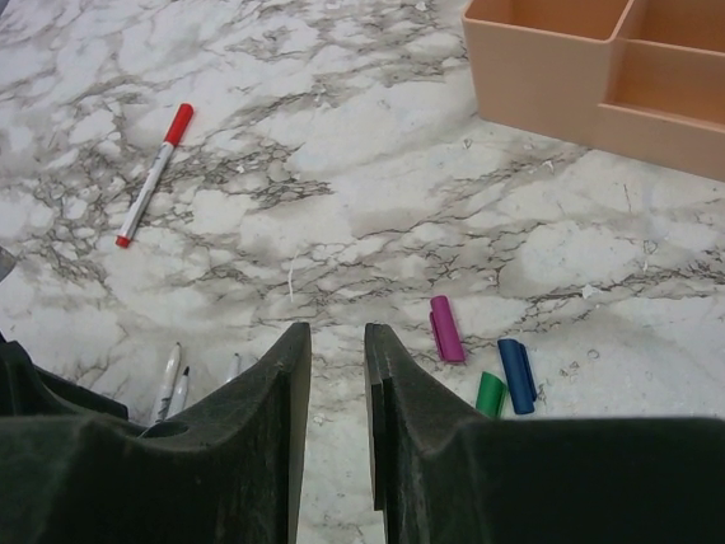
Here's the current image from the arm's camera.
Operator: Please tell me the depth of the spot at (710, 254) as seen from the camera. A rough figure will do.
Robot: About 27cm from the camera.
Operator: how far between the spot at (710, 254) and the spot at (522, 306)
A rough figure will do.
Robot: About 10cm.
Operator: Calculate the distance from the spot at (33, 120) to the spot at (724, 272). A rough figure will do.
Robot: approx 64cm
Operator: Of the spot at (710, 130) and the spot at (436, 205), is the latter farther from the camera? (yes/no)
Robot: yes
Operator: Tell me the distance from the camera to the spot at (724, 272). A rough figure will do.
Robot: It's about 27cm away.
Operator: From the camera's point of view, is the spot at (522, 306) more than 68cm away? (yes/no)
Robot: no
Operator: What depth does the camera see the spot at (537, 168) at? A rough figure will do.
Robot: Close to 33cm.
Operator: How much distance separates the camera from the spot at (33, 120)? A rough figure will do.
Robot: Around 54cm.
